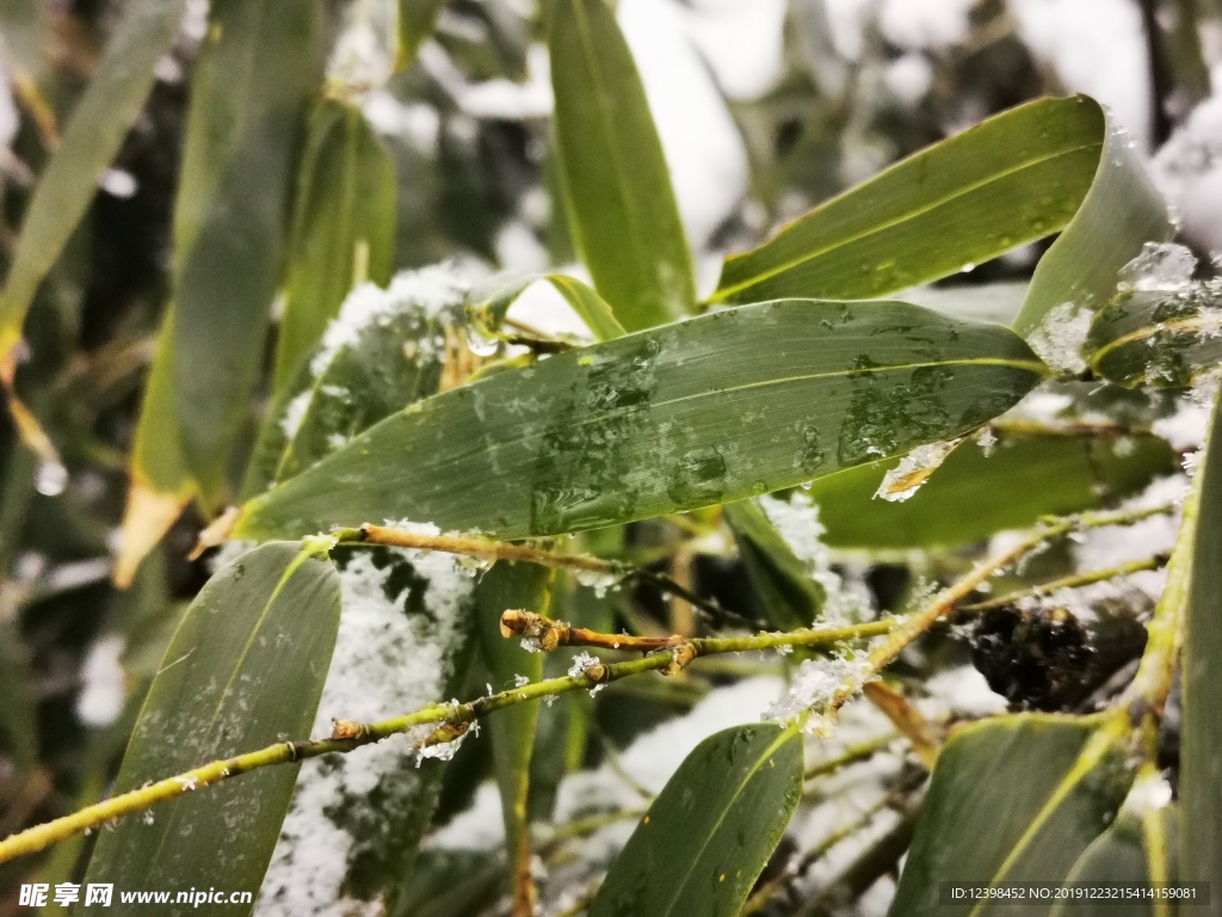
Does the width of the bamboo leaf at (662,423) exceed 0.01 m?
Yes.

Please tell me how long the bamboo leaf at (662,423) is. Roughly is fine.
0.10 m.

Does the frost on branch at (820,689) measure wider than 0.019 m across?
No.

